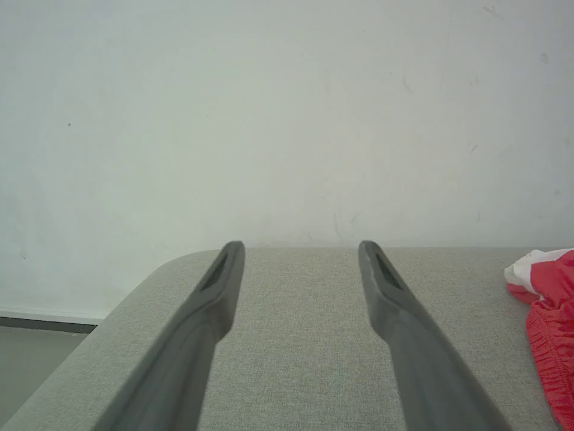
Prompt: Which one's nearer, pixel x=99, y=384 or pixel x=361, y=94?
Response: Pixel x=99, y=384.

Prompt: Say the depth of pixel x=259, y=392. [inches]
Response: 10 inches.

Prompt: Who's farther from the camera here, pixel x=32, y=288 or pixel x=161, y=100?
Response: Pixel x=32, y=288.

